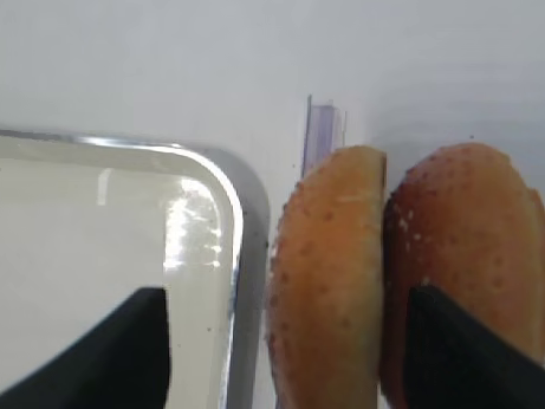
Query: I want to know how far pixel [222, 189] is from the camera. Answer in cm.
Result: 22.7 cm
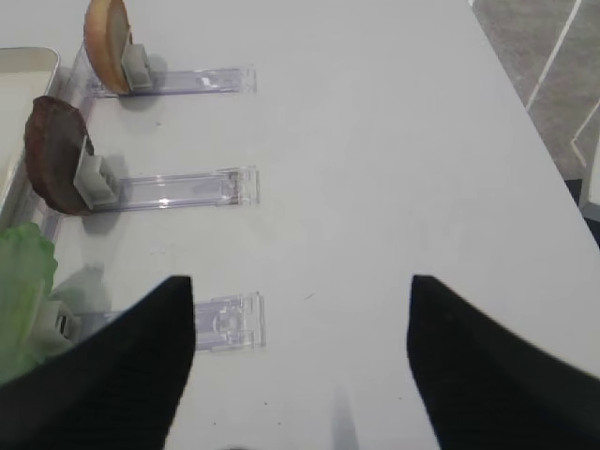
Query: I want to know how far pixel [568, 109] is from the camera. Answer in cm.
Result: 165.1 cm
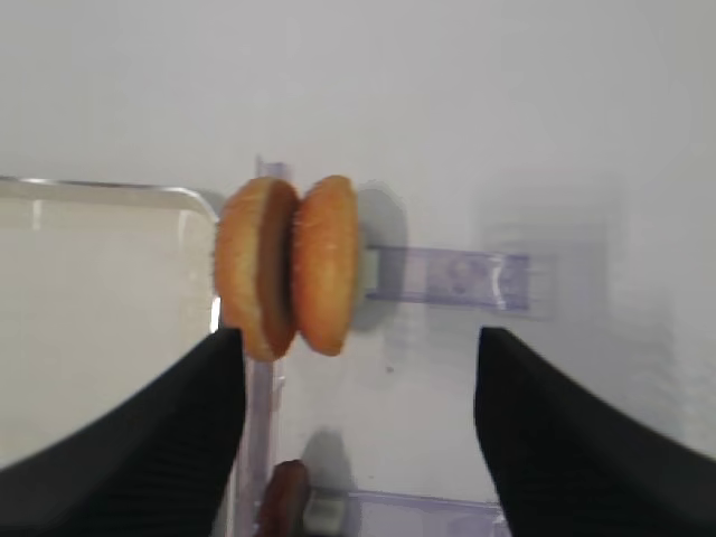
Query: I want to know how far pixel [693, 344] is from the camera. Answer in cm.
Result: 32.0 cm
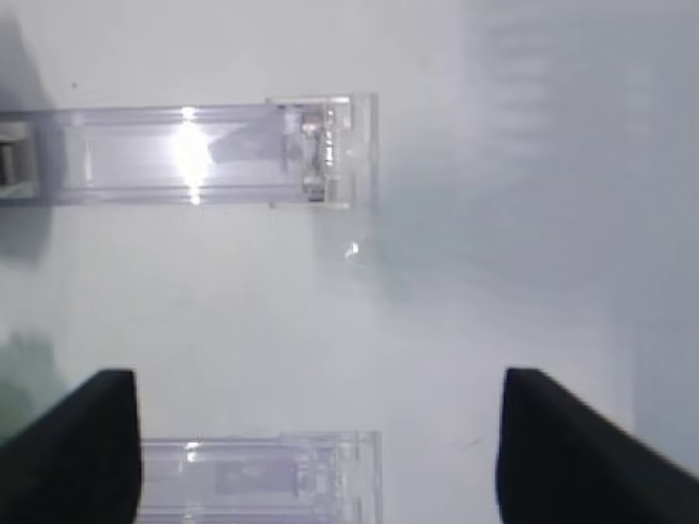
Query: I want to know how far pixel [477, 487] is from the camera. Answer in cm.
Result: 28.4 cm
